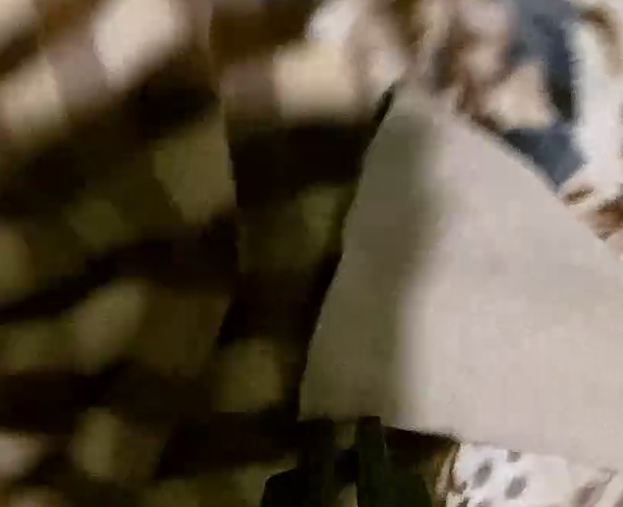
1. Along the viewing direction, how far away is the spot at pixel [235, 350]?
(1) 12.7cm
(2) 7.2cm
1
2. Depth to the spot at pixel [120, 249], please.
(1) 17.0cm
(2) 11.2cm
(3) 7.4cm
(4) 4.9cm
2
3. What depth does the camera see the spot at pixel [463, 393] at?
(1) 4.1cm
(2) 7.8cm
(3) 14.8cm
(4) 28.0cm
3
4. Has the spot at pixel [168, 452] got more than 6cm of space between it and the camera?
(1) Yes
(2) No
1
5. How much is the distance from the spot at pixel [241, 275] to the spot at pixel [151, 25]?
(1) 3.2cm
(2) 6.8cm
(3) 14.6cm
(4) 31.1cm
2
